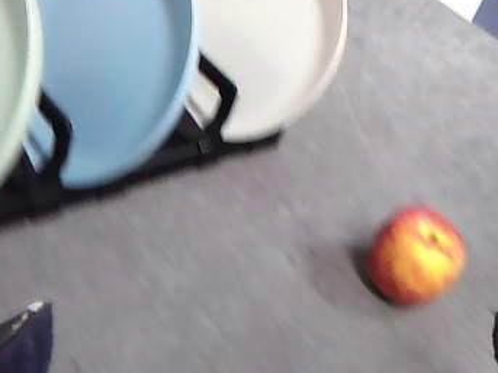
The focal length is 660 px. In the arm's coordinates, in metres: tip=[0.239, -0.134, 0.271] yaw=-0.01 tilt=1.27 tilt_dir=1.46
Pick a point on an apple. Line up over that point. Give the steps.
Apple: pixel (417, 257)
Where the gripper would land: below the image
Error right in the image ≈ 0.174 m
Error up in the image ≈ 0.274 m
Image right, in the arm's axes = (cos(yaw), sin(yaw)) = (cos(-0.01), sin(-0.01)) = (1.000, -0.010)
Image up, in the arm's axes = (-sin(yaw), cos(yaw)) = (0.010, 1.000)
Move = error right * image right + error up * image up = 0.174 * (1.000, -0.010) + 0.274 * (0.010, 1.000) = (0.177, 0.272) m
New position = tip + move = (0.239, -0.134) + (0.177, 0.272) = (0.416, 0.138) m
Distance to move = sqrt(0.177^2 + 0.272^2) = 0.325 m
Lined up already (within 0.02 m)? 0.325 >= 0.02, so no
